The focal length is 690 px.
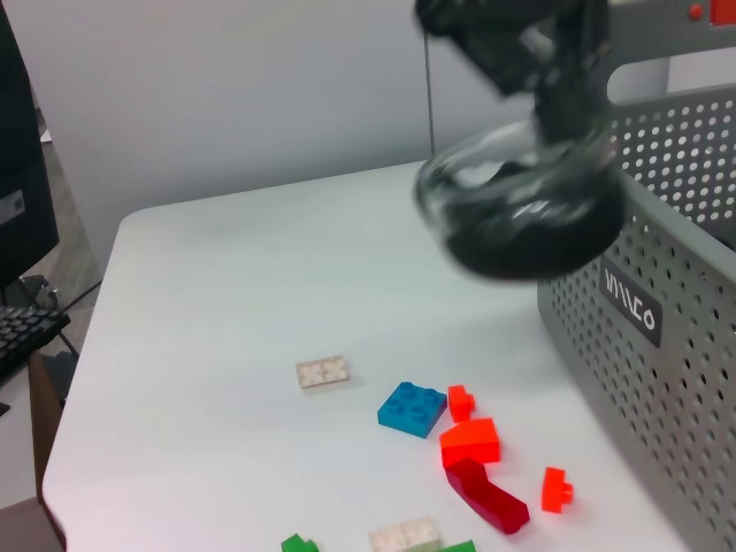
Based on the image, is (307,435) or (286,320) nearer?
(307,435)

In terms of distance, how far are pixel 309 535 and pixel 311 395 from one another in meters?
0.108

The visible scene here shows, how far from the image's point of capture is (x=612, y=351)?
1.160 feet

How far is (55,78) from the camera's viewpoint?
2.280 feet

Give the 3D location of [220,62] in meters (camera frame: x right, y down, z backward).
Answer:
(-0.156, -0.218, -0.707)

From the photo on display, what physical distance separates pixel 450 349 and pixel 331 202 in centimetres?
27.1

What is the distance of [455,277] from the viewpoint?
547mm

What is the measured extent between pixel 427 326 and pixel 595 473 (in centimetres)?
16.6

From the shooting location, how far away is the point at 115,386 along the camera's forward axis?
0.481 metres

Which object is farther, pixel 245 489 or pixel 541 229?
pixel 245 489

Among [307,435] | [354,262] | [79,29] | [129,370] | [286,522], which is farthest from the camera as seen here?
[79,29]

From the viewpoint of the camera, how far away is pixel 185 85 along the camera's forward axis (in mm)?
714

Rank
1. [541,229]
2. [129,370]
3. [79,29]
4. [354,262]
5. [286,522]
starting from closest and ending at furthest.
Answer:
[541,229], [286,522], [129,370], [354,262], [79,29]

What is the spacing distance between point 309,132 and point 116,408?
394 mm

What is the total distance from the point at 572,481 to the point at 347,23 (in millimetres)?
512

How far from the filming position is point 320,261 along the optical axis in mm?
596

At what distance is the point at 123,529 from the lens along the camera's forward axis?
0.374m

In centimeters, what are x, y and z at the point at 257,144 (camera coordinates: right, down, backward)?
(-12.8, -14.5, -75.3)

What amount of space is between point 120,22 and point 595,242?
559 mm

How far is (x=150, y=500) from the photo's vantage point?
38.8 centimetres

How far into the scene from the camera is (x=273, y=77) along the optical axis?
2.364 ft

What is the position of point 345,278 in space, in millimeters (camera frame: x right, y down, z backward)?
(-24, 0, -565)

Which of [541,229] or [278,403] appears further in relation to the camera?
[278,403]
